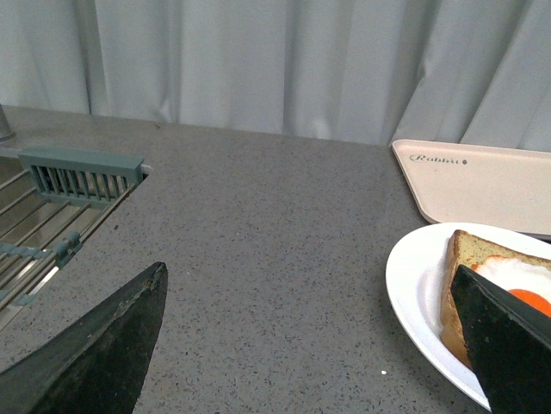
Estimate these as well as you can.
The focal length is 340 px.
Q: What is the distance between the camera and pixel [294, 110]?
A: 65.1 cm
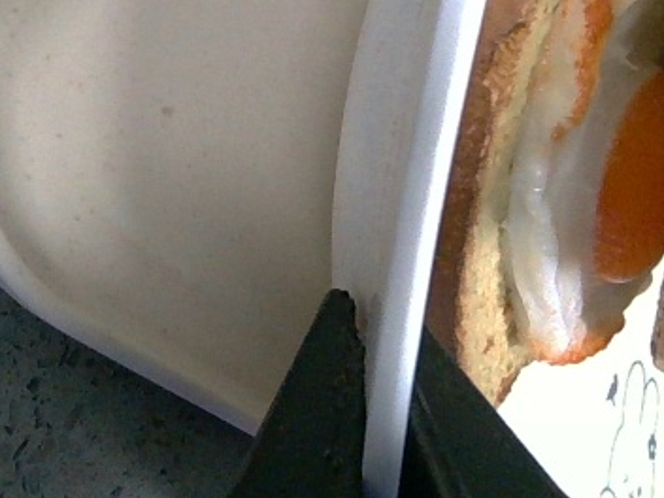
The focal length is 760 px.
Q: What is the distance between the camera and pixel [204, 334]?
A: 12.4 cm
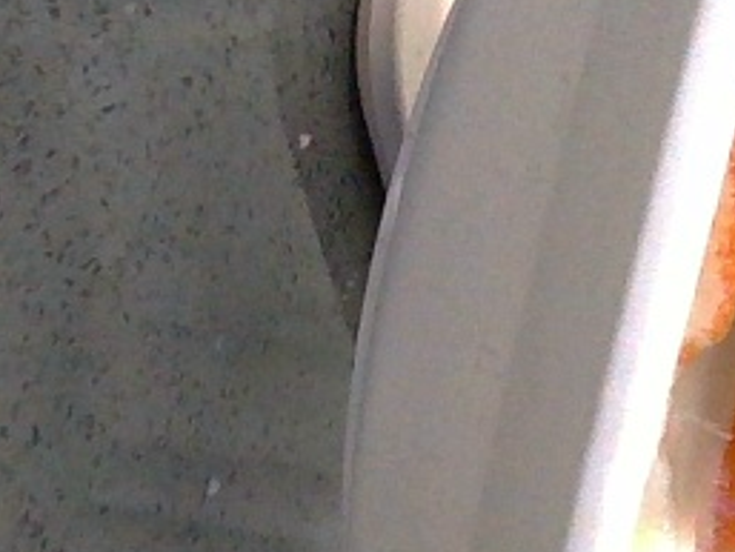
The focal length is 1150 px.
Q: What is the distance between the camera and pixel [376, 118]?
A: 25.6 cm
